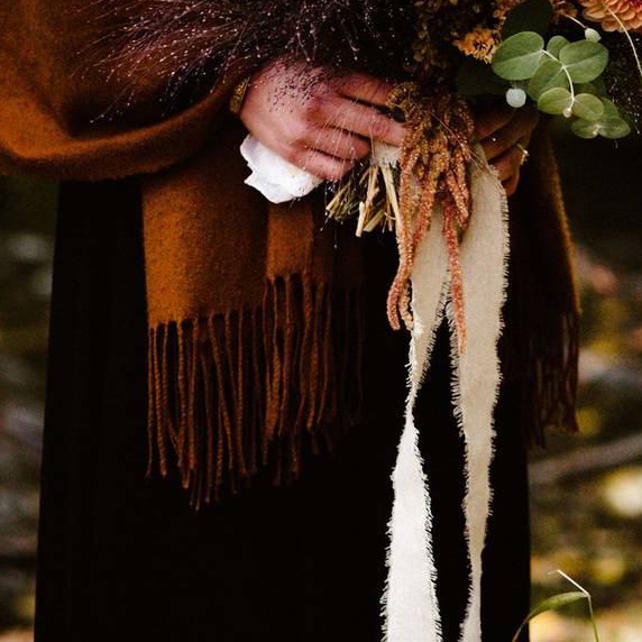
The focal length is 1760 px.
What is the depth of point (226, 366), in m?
1.23
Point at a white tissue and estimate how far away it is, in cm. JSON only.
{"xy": [275, 174], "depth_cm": 120.9}
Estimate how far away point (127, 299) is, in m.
1.28
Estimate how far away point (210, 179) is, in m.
1.23
